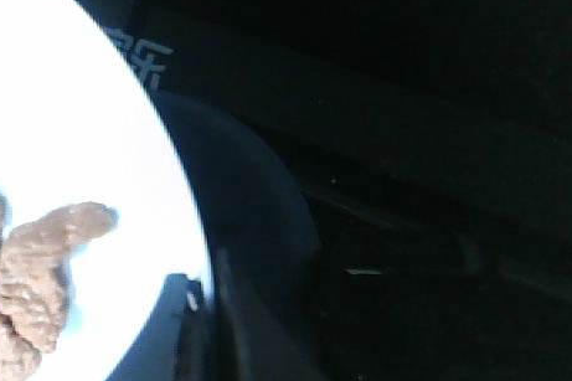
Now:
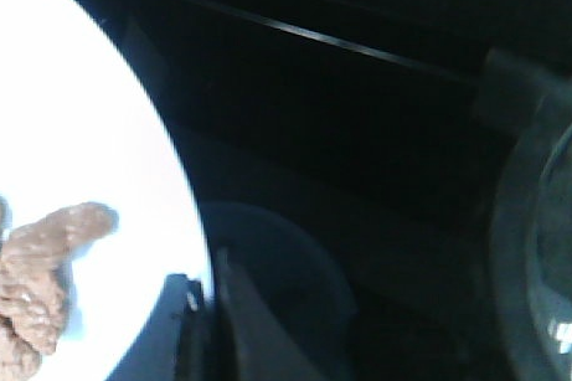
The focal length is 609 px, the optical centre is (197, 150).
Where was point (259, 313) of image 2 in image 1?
on the gripper
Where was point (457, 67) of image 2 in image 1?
out of view
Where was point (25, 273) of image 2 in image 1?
moved
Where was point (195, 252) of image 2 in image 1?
moved
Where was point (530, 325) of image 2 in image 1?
out of view
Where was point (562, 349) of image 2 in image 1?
out of view
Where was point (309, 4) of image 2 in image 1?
out of view
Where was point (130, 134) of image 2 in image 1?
moved
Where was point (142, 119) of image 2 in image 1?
moved
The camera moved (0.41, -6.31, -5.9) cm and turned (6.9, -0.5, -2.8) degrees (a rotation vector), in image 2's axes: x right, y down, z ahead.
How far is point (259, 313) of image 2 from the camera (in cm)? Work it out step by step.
Match in image 1: it moves with the camera, so can't triangulate
Depth: about 9.4 cm
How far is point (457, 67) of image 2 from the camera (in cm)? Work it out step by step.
Match in image 1: out of view, so can't triangulate
Depth: about 25.1 cm
